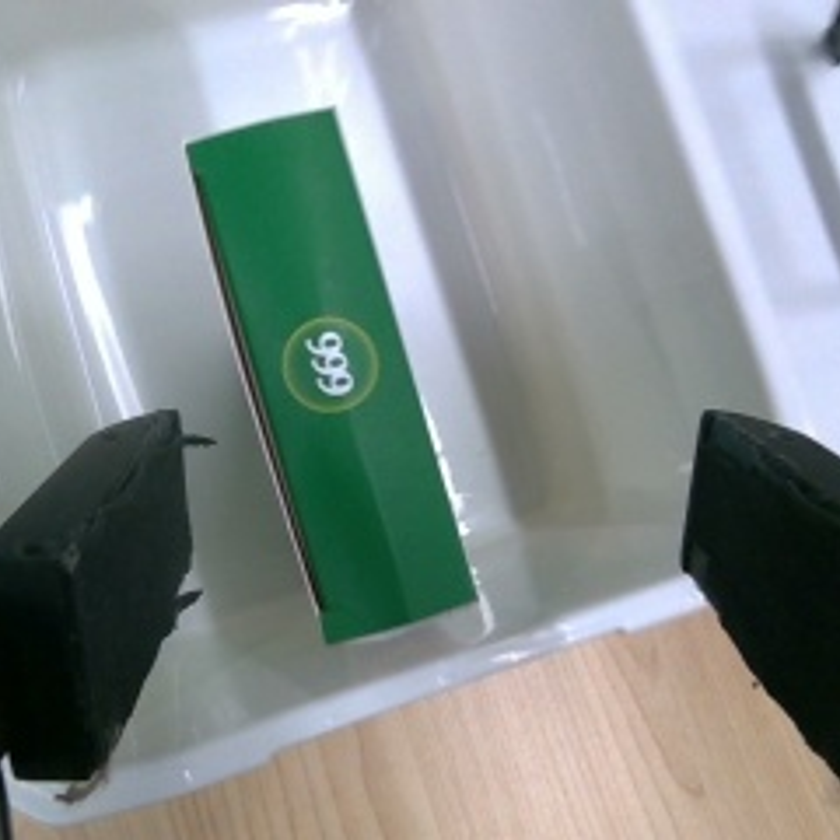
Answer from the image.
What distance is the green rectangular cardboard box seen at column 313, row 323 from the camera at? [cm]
approximately 13.7cm
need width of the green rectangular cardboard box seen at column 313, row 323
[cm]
approximately 2.8cm
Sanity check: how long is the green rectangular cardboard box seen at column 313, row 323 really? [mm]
approximately 95mm
